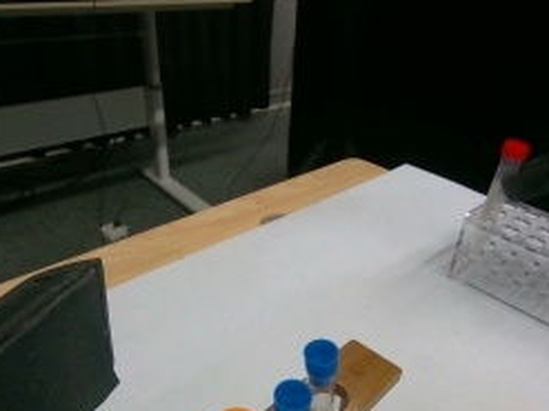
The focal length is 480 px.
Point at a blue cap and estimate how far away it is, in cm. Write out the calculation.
Pixel: (292, 392)
Opposite edges: (274, 405), (310, 405)
Apparent span = 310 - 274 = 36 px
Physical span: about 1.5 cm
Distance from the camera = focal length * physical span / apparent span = 480 * 1.5 / 36 = 20.0 cm
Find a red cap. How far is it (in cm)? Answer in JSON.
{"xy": [514, 152], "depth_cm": 40.8}
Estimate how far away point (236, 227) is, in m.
0.581
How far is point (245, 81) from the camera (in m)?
2.554
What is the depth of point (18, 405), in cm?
6.4
